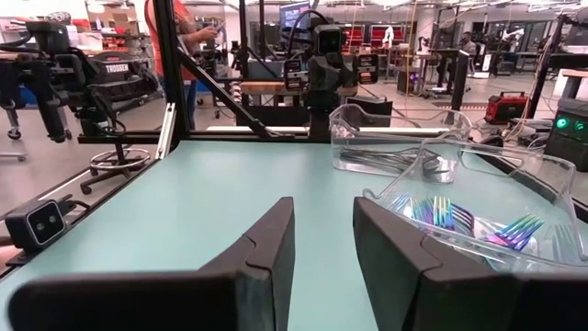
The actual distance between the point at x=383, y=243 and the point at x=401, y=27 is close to 219 inches.
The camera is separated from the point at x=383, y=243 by 3 inches.
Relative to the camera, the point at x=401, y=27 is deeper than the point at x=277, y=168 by 167 inches.
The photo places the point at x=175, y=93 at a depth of 30 inches.
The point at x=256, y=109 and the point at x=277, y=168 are 55 inches apart.
